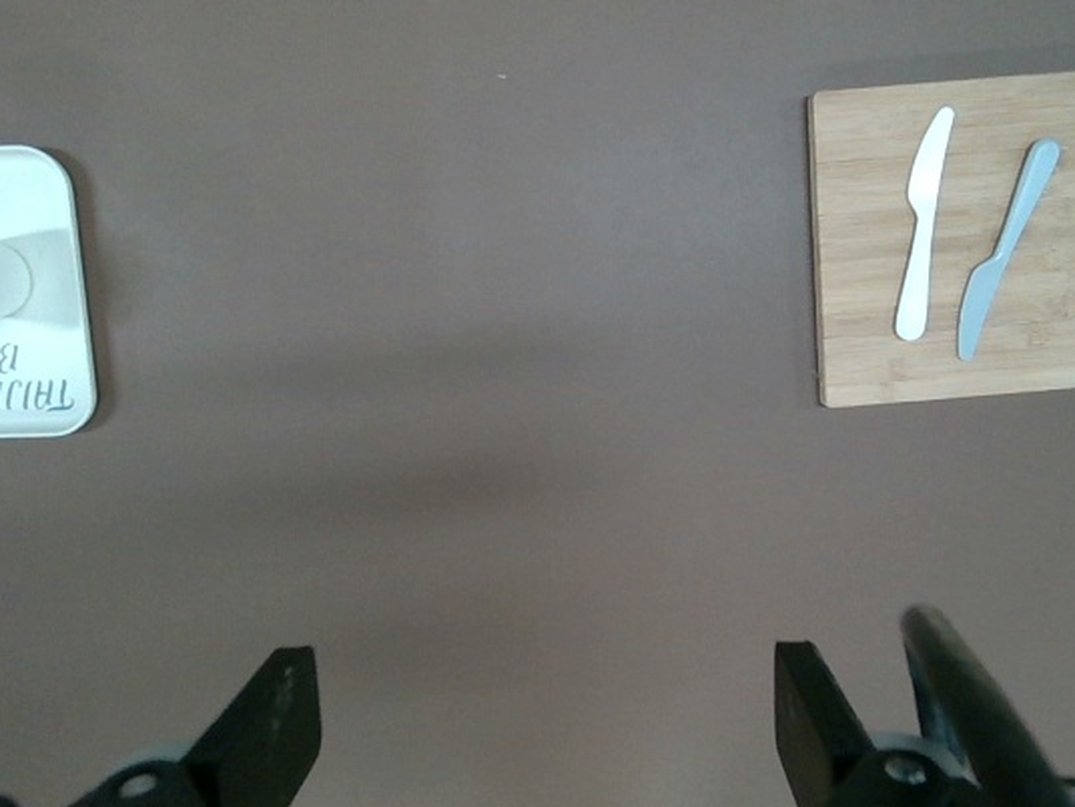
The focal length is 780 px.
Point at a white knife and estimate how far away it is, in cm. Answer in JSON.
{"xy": [927, 167], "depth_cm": 57.7}
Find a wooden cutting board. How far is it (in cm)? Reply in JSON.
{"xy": [1069, 324], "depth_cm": 59.6}
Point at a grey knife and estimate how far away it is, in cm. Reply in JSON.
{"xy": [1043, 153], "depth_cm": 57.5}
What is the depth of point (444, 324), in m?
0.604
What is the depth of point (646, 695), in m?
0.648
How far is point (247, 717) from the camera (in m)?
0.121
